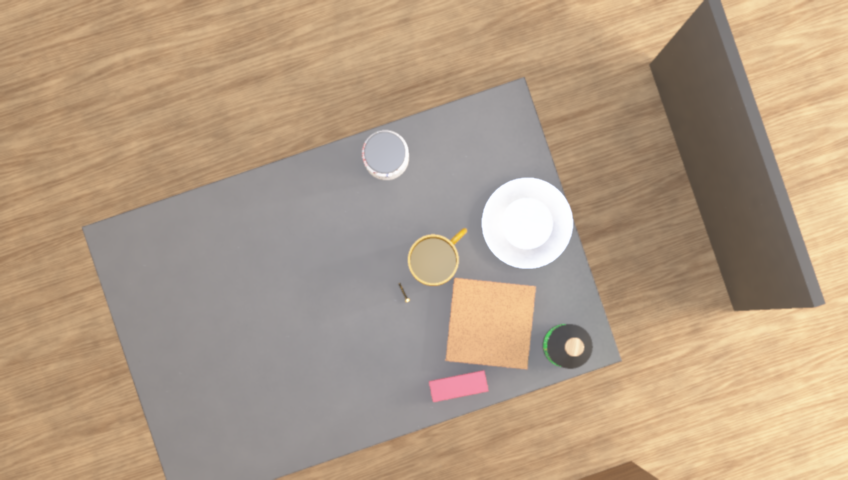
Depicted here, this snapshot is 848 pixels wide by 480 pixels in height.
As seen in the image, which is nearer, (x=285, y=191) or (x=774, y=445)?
(x=285, y=191)

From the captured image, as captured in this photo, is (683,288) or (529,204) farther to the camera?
(683,288)

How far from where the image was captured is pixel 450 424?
487.9 cm

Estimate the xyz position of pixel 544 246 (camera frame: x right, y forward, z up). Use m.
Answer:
(0.213, 4.086, -0.012)

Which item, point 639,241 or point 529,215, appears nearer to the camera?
point 529,215

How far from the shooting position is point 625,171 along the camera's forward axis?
4.899 meters

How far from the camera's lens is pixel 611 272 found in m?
4.891

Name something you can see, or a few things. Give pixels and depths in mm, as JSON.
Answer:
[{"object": "block", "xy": [458, 386], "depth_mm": 4057}, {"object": "mug", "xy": [434, 258], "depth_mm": 4089}]

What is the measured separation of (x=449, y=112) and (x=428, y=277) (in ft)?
0.970

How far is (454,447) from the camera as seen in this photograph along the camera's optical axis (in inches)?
192.03

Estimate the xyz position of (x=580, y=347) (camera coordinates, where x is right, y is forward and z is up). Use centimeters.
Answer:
(25.7, 378.6, -17.6)

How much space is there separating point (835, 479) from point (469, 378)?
3.823 feet

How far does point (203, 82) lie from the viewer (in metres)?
4.907

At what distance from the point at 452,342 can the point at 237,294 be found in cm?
39.1

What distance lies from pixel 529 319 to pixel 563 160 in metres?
0.898

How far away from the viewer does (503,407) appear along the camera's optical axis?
16.012 feet

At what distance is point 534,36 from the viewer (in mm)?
4910

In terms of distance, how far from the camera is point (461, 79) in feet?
16.098
